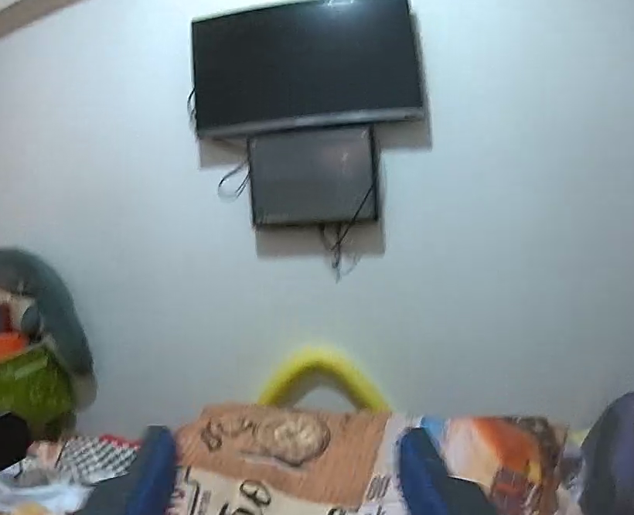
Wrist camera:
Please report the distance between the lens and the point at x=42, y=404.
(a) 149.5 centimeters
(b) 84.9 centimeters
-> a
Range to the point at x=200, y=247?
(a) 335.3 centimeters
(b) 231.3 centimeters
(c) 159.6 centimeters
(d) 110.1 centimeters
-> c
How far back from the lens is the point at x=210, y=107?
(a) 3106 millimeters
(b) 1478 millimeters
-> b
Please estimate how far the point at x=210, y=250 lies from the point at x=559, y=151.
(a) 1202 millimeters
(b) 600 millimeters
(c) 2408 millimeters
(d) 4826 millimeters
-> a
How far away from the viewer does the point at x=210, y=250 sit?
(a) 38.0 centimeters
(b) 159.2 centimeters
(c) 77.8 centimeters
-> b
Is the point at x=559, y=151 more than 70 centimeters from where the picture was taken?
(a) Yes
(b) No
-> a
